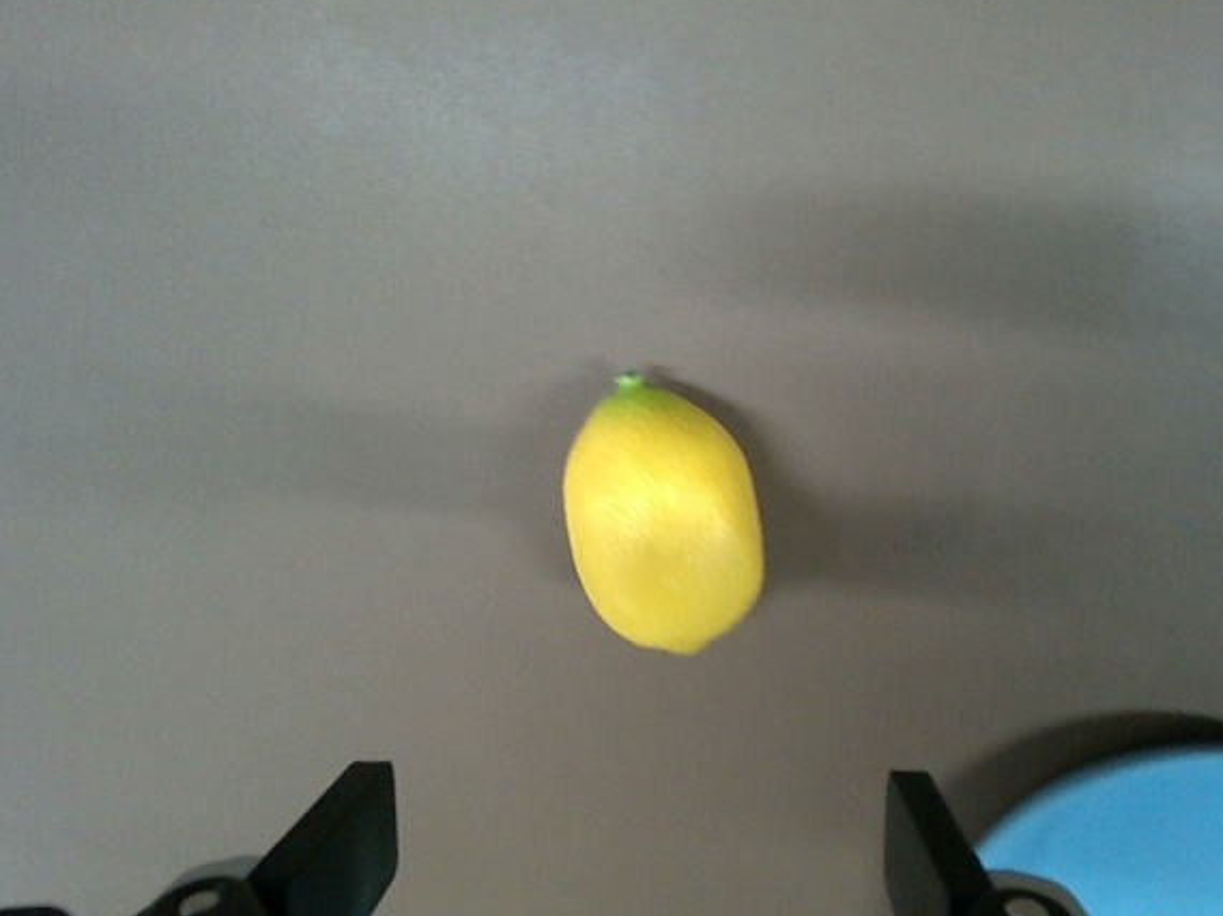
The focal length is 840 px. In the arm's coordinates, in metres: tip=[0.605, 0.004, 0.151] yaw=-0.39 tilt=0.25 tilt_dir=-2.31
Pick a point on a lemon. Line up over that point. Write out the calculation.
Lemon: pixel (660, 512)
Spot straight below the gripper: (687, 596)
Offset right in the picture ≈ -0.007 m
Offset up in the picture ≈ 0.026 m
Picture right, in the arm's axes = (cos(yaw), sin(yaw)) = (cos(-0.39), sin(-0.39)) = (0.925, -0.380)
Picture up, in the arm's axes = (-sin(yaw), cos(yaw)) = (0.380, 0.925)
Move = offset right × picture right + offset up × picture up = -0.007 × (0.925, -0.380) + 0.026 × (0.380, 0.925) = (0.003, 0.027) m
Goal = tip + move = (0.605, 0.004) + (0.003, 0.027) = (0.608, 0.031) m
Length of the move = √(0.003² + 0.027²) = 0.027 m
Already lined up (within 0.02 m)? 0.027 ≥ 0.02, so no
